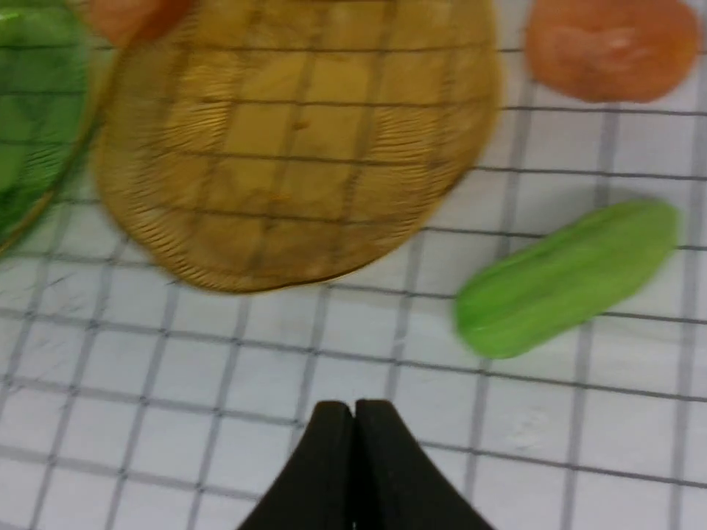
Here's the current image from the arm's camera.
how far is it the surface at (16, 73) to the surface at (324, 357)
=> 32.3 centimeters
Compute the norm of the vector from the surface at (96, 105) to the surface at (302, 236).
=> 17.9 centimeters
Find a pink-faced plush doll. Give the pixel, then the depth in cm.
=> not in the image
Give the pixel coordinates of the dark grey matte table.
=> not in view
